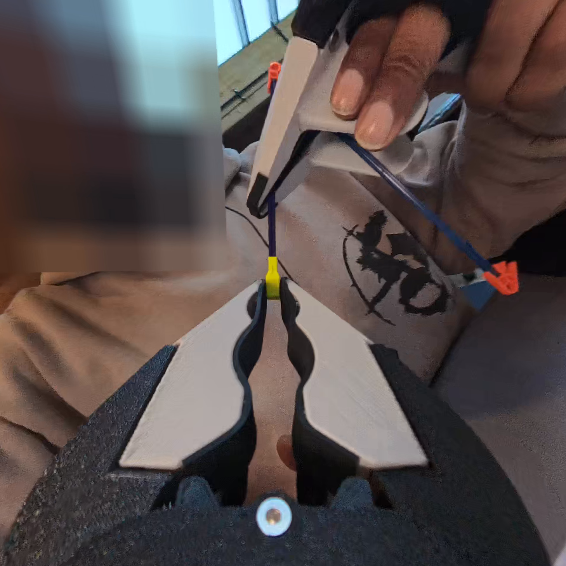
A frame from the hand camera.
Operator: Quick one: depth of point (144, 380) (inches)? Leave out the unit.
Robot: 3.1
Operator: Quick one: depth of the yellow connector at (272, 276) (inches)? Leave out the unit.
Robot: 5.5
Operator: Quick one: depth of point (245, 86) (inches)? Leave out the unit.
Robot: 176.5
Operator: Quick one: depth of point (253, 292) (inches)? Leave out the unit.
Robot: 4.8
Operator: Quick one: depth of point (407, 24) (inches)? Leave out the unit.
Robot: 4.6
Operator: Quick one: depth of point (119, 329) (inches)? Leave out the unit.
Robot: 10.5
